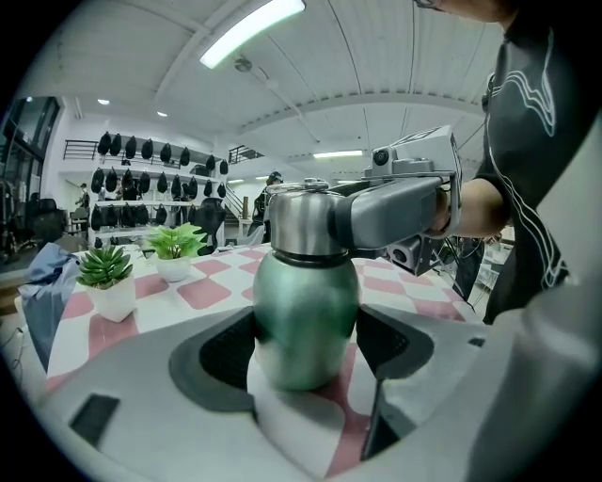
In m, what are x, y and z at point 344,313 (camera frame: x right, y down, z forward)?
(0.025, 0.045, 0.079)

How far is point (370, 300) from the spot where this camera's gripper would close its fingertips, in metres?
0.141

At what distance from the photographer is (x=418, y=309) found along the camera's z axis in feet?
0.555

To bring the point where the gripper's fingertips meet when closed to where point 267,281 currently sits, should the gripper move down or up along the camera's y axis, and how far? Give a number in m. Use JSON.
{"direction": "up", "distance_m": 0.027}

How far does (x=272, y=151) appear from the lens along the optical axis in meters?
3.704

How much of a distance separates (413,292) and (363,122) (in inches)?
126.07

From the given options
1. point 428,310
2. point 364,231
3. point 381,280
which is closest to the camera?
point 364,231

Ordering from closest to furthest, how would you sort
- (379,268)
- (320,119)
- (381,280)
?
(381,280)
(379,268)
(320,119)

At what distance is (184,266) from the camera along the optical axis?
198mm

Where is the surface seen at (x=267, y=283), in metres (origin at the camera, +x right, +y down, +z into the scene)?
(-0.022, 0.027, 0.082)

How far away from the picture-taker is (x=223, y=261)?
1.056 feet

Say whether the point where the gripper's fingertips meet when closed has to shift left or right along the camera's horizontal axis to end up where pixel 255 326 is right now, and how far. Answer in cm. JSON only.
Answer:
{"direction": "left", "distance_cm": 4.3}

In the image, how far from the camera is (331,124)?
2.408 metres

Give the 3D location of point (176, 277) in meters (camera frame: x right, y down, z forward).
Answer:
(-0.216, 0.066, 0.190)

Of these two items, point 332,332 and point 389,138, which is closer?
point 332,332

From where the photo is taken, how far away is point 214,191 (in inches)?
83.06

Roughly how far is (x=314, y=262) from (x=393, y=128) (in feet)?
11.487

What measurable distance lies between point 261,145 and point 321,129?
5.435 ft

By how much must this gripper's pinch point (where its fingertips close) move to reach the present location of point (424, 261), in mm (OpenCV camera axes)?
(117, -30, 10)

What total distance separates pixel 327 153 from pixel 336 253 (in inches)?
145.77

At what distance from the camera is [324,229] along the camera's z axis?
65 millimetres

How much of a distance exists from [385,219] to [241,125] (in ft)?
12.459

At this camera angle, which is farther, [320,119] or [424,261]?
[320,119]

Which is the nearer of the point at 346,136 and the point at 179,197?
the point at 179,197

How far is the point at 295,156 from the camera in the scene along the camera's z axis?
4191 mm

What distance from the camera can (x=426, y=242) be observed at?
0.112 m

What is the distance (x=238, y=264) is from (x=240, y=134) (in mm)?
3587
